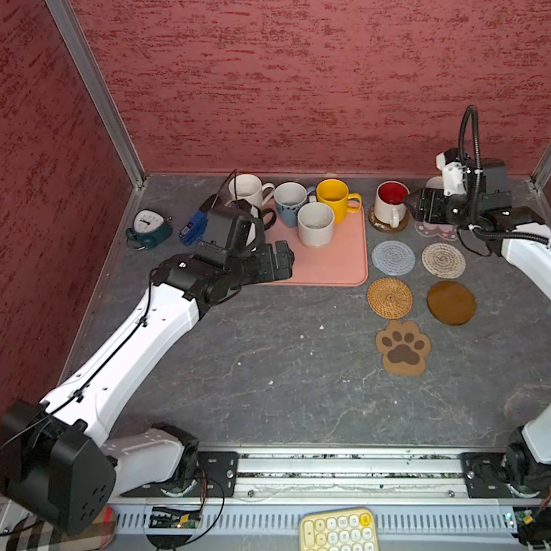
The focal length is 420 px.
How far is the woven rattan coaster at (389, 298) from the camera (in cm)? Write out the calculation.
Edge pixels: (374, 313), (404, 283)
Physical span ≈ 10.6 cm
Apparent span = √((404 − 374)² + (313 − 283)²) = 42 px
Distance from the camera = focal length × physical span ÷ apparent span = 420 × 10.6 ÷ 42 = 106.0 cm
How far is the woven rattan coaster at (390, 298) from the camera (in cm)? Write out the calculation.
Edge pixels: (374, 282), (405, 314)
Physical span ≈ 10.1 cm
Apparent span = √((405 − 374)² + (314 − 282)²) = 45 px
Distance from the camera = focal length × physical span ÷ apparent span = 420 × 10.1 ÷ 45 = 94.3 cm
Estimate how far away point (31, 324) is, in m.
0.828
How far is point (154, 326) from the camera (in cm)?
49.2
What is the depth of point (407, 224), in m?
1.127
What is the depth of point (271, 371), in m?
0.884
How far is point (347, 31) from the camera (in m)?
0.920
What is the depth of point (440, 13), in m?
0.887
